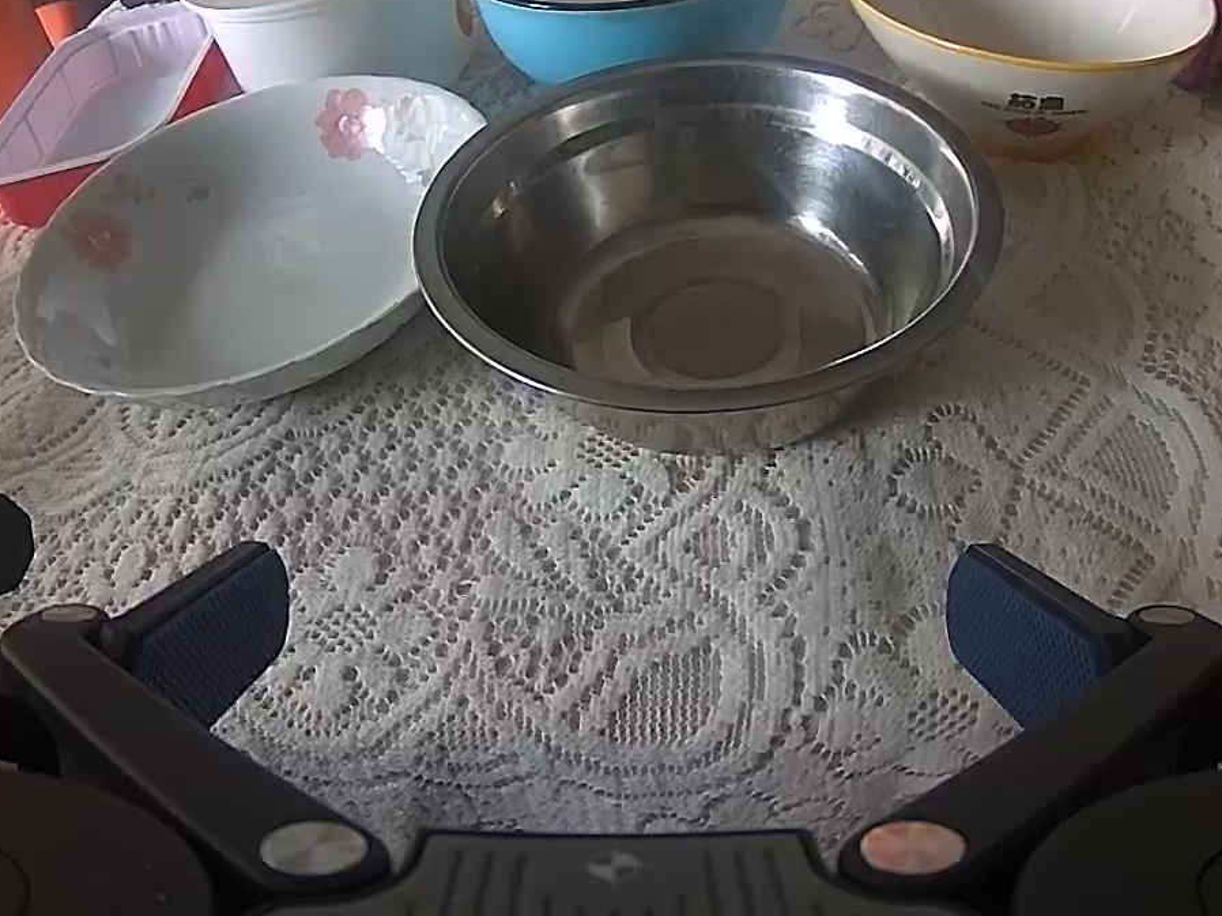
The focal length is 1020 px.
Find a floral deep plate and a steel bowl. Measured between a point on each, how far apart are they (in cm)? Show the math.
Floral deep plate: at (233, 260), depth ≈ 38.7 cm
Steel bowl: at (702, 255), depth ≈ 36.2 cm
Offset across the image ≈ 18.4 cm
Depth offset = 38.7 − 36.2 = 2.5 cm
Straight-line distance = √(offset across the image² + depth offset²) = √(18.4² + 2.5²) = 18.6 cm
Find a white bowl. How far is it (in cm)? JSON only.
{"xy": [1043, 33], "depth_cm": 41.5}
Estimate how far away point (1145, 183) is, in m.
0.365
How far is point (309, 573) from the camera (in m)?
0.276
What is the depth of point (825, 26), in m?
0.488
